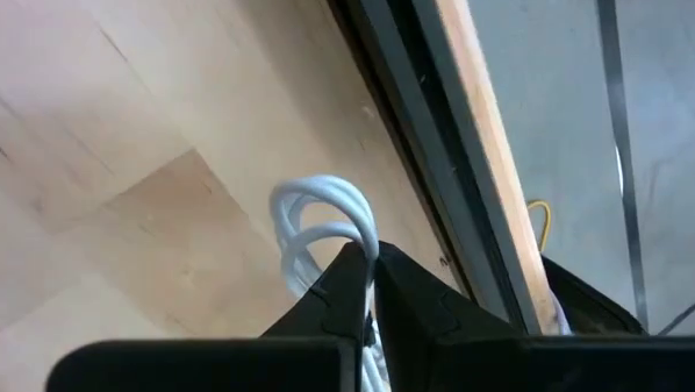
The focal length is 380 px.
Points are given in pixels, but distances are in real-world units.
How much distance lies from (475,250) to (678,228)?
7.601 ft

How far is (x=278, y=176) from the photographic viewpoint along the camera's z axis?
0.119m

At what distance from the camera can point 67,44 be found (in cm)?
8.7

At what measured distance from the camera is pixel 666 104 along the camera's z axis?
149.7 cm

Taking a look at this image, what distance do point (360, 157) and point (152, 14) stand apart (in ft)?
0.233

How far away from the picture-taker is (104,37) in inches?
3.50

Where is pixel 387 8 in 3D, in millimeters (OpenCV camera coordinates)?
(10, -48, 97)

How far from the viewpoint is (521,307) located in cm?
16.6

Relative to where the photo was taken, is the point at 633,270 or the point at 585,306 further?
the point at 633,270

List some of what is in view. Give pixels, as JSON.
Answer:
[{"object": "coiled white cable", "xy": [324, 221]}]

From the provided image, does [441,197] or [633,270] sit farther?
[633,270]

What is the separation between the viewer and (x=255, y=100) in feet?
0.354

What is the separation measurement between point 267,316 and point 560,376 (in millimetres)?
114

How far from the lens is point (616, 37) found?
1.276 m

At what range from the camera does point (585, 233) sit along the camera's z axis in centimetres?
158.0

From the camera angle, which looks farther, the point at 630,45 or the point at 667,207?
the point at 667,207

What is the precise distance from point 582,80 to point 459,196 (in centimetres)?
143.2

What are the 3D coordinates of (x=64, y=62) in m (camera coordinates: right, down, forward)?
(-0.067, -0.032, 0.088)
